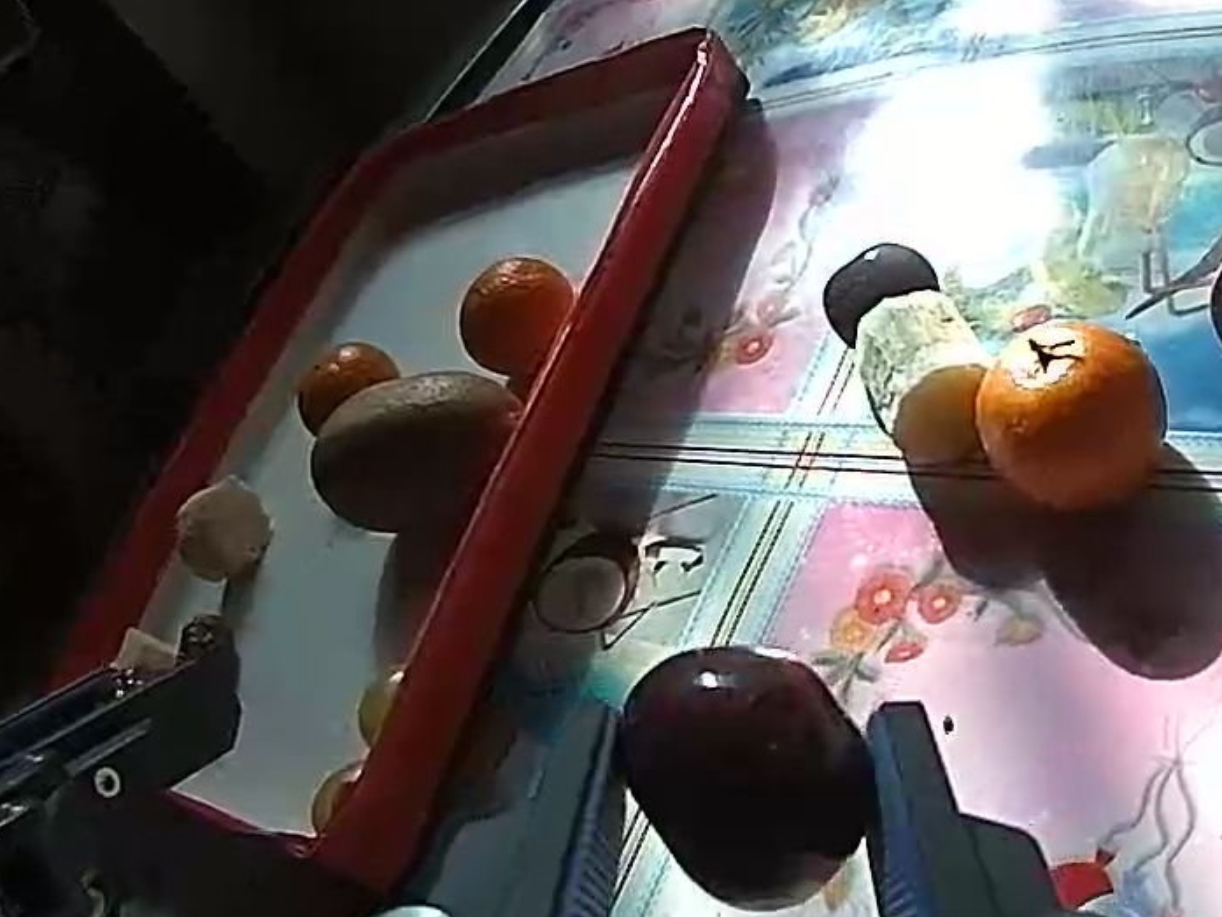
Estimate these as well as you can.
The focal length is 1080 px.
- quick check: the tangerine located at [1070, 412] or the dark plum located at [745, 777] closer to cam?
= dark plum
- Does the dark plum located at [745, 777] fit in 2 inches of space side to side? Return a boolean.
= True
